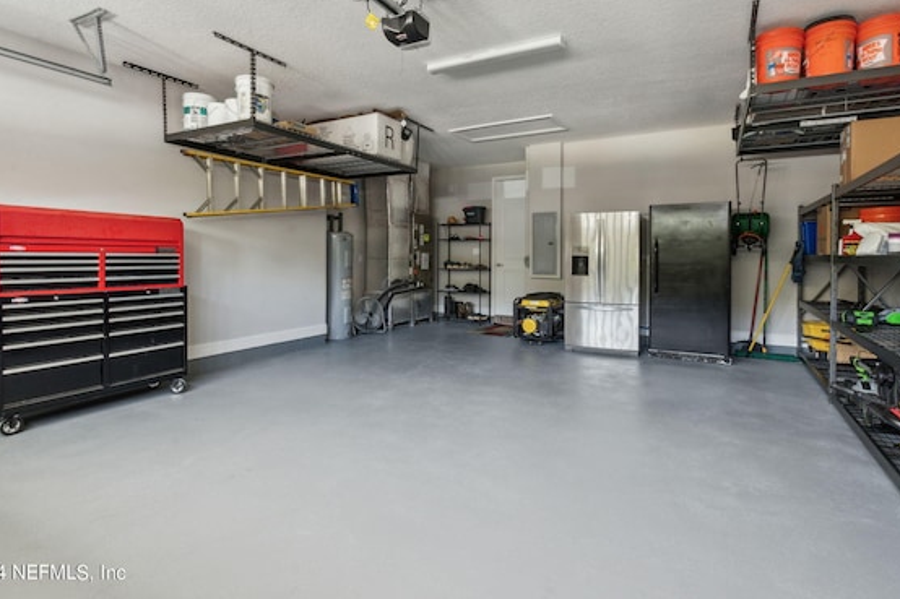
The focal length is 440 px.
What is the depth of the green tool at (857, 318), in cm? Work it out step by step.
Edges: (842, 318), (877, 319)
True span across the line of sight ≈ 27.0 cm
Span in the image = √((877 - 842)² + (319 - 318)²) = 35 px
Distance = focal length × true span / span in the image = 440 × 27.0 / 35 = 339.4 cm
